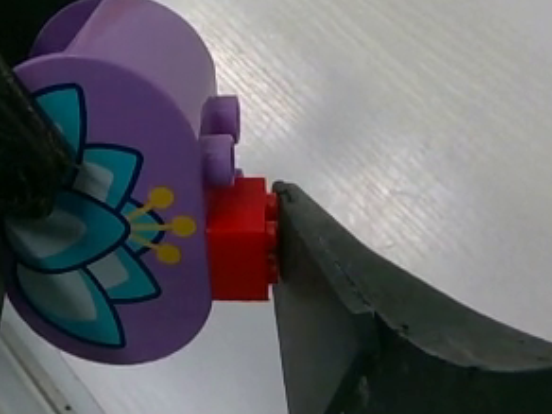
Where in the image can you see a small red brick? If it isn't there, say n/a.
column 241, row 239
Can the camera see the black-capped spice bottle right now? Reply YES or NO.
NO
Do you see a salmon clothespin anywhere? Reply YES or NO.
NO
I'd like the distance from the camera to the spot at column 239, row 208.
Roughly 12.8 cm
